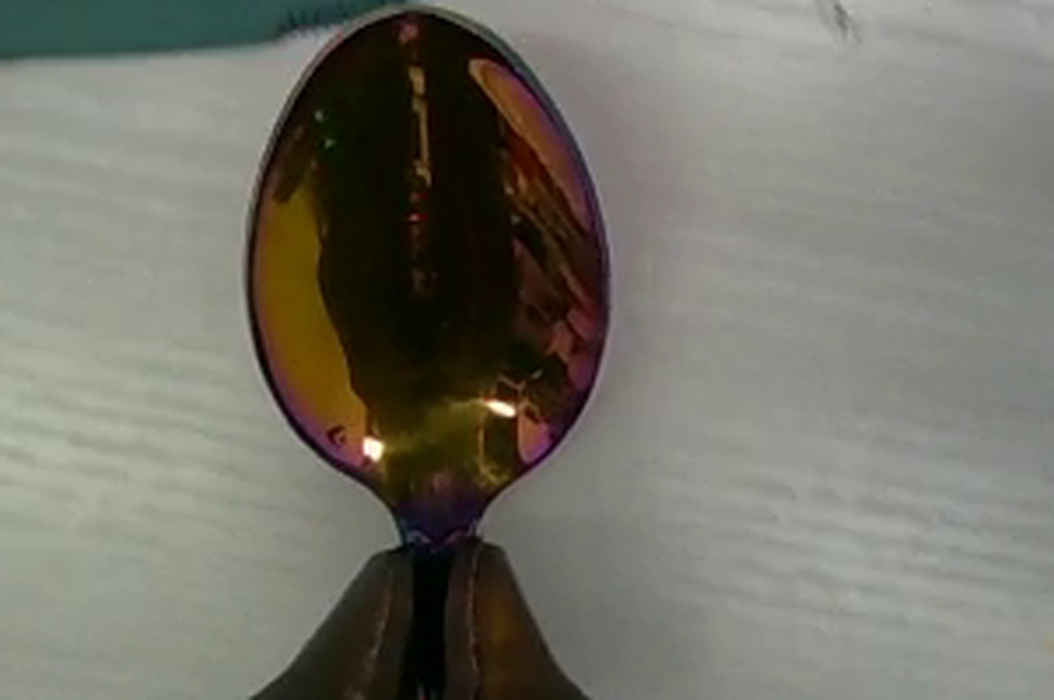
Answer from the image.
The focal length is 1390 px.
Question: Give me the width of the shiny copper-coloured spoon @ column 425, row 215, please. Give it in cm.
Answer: Approximately 3.8 cm.

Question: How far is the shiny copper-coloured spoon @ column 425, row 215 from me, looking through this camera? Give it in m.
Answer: Depth: 0.123 m.

